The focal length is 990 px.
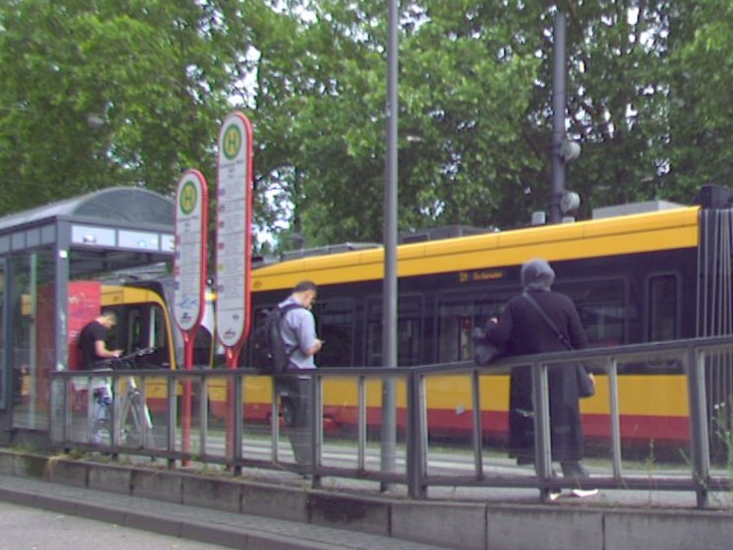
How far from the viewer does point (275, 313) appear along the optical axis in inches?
348

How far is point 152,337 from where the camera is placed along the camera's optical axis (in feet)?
77.0

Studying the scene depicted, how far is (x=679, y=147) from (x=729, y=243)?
19764 millimetres

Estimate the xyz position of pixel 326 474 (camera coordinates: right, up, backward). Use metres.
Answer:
(-0.30, -1.56, -8.08)

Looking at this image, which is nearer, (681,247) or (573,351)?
(573,351)

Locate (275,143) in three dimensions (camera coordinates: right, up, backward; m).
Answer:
(-2.85, 4.28, -35.01)

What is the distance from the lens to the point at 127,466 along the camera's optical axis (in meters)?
10.6

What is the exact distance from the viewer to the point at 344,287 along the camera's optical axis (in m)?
17.8

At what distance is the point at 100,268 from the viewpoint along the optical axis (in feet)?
52.1

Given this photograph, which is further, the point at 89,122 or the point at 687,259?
the point at 89,122

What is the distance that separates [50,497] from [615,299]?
849 cm

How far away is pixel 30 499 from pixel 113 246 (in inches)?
128

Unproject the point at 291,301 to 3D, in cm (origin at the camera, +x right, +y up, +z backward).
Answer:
(-60, -23, -871)

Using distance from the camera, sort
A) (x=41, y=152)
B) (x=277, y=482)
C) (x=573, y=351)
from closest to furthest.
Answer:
(x=573, y=351) → (x=277, y=482) → (x=41, y=152)

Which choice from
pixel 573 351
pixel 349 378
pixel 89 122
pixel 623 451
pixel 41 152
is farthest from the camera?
pixel 89 122

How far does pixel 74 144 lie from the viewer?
36759mm

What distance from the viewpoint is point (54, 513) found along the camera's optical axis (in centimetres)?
1039

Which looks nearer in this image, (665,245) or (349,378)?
(349,378)

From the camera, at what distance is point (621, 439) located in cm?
575

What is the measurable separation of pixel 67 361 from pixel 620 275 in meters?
6.92

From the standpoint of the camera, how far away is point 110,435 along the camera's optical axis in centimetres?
1095

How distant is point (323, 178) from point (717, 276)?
67.9ft

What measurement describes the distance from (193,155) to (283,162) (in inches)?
153
